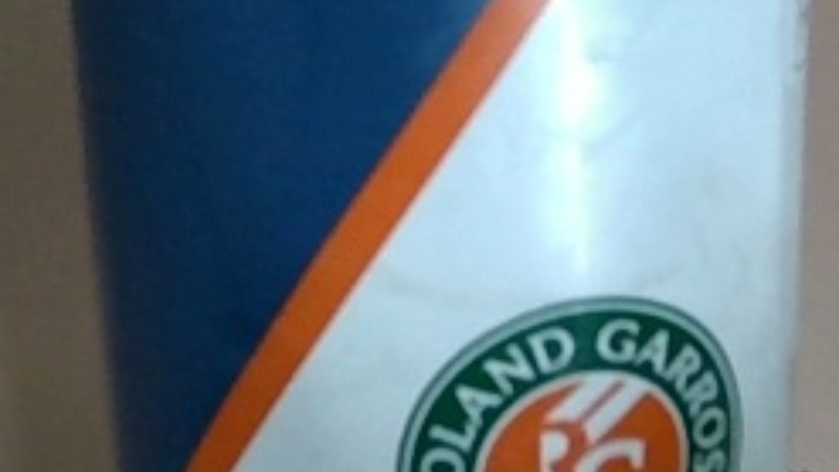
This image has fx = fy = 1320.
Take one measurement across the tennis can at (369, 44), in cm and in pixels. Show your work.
Real size ≈ 6.4 cm
Opposite edges: (76, 44), (803, 44)
Apparent size = 803 − 76 = 727 px
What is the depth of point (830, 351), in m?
0.272
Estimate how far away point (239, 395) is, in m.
0.109
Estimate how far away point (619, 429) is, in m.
0.109
